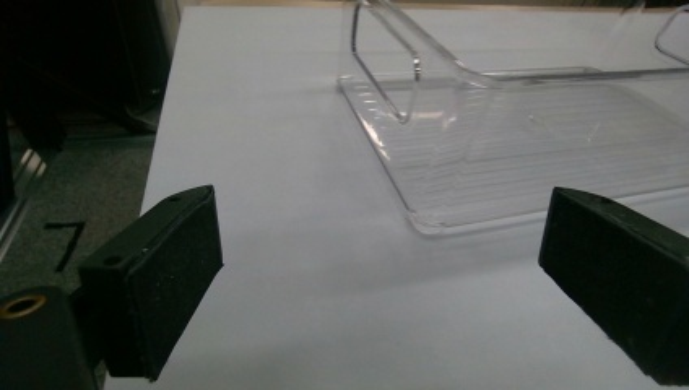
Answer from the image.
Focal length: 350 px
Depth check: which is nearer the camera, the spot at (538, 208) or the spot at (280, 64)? The spot at (538, 208)
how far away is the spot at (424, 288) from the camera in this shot 15.9 cm
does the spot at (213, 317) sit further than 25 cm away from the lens Nope
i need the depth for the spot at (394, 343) 14.1 cm
